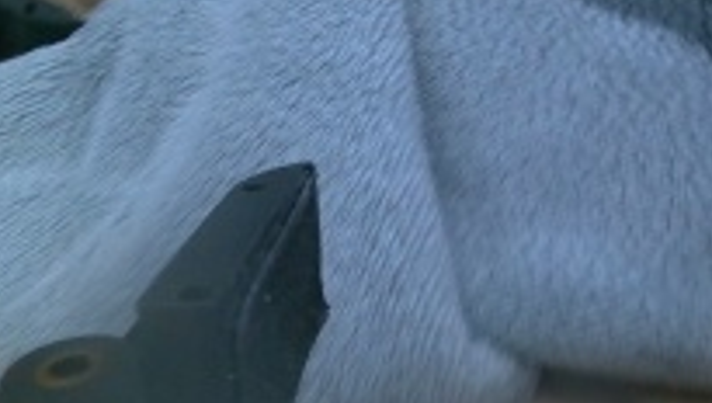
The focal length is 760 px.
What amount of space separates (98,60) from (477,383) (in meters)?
0.117

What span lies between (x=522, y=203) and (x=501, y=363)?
0.103ft

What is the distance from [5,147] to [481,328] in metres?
0.120

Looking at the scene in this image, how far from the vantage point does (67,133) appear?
0.189 metres

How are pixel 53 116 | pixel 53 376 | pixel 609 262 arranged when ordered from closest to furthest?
pixel 53 376 < pixel 609 262 < pixel 53 116

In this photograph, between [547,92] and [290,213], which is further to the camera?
[547,92]

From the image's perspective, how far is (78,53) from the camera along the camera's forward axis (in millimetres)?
191

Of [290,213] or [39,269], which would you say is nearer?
[290,213]

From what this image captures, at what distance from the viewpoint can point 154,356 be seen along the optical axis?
2.75 inches

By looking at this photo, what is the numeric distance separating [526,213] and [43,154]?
114mm

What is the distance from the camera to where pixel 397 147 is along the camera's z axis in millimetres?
140

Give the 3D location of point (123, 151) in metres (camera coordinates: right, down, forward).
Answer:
(-0.051, -0.011, 0.177)

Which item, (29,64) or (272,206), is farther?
(29,64)

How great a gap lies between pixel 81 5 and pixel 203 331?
0.812 feet

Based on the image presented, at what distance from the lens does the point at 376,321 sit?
12.3cm

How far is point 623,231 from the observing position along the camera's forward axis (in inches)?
5.45

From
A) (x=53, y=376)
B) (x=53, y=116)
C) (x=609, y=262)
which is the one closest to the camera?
(x=53, y=376)

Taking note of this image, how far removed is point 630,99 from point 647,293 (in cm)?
3.8

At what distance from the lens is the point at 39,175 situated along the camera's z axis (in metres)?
0.185

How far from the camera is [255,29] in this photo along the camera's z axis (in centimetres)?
15.6

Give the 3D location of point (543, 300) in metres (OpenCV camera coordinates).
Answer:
(0.036, 0.019, 0.141)

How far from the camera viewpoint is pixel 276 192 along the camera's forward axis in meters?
0.090

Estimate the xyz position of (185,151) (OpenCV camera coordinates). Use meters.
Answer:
(-0.031, -0.010, 0.146)
